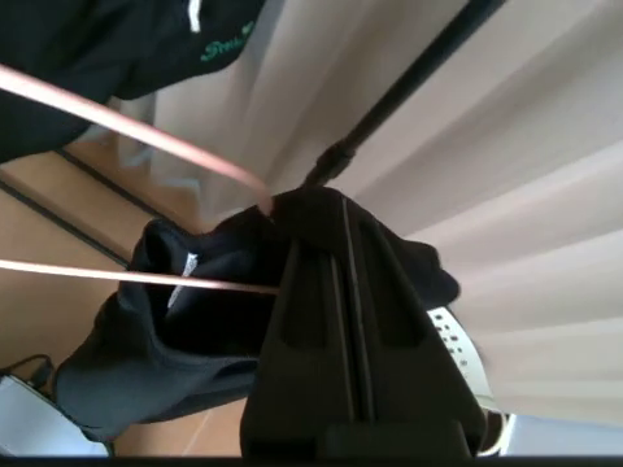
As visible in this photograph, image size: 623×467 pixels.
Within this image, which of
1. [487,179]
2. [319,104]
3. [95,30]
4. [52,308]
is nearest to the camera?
[95,30]

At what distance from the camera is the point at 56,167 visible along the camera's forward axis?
116.7 centimetres

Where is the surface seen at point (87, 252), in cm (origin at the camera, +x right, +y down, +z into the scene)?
(-61.3, 5.2, 113.9)

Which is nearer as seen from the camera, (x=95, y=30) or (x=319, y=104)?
(x=95, y=30)

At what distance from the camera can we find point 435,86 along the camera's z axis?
0.624 meters

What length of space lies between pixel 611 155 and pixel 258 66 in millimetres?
512

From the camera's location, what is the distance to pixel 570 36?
20.07 inches

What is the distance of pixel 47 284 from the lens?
1.079 metres

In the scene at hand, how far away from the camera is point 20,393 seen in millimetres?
772

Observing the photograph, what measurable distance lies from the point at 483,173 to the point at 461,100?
0.390ft

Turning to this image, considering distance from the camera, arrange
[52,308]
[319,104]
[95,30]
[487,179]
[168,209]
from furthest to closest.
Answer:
[168,209]
[52,308]
[319,104]
[487,179]
[95,30]

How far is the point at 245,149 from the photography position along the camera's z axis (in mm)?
915

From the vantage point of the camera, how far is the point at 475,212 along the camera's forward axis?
2.398 ft

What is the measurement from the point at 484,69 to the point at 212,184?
0.760 m

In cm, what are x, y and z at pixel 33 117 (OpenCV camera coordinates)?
(-34.9, -14.6, 51.7)

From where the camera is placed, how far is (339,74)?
2.357ft

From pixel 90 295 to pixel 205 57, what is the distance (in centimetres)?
76.8

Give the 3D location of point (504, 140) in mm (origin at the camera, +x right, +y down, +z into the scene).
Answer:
(285, -137, 627)

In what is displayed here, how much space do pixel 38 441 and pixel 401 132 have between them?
86.4 cm

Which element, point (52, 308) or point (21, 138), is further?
point (52, 308)

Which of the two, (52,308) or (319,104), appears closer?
(319,104)

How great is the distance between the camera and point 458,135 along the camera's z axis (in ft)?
2.280

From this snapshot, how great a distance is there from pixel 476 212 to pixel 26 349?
3.533 feet
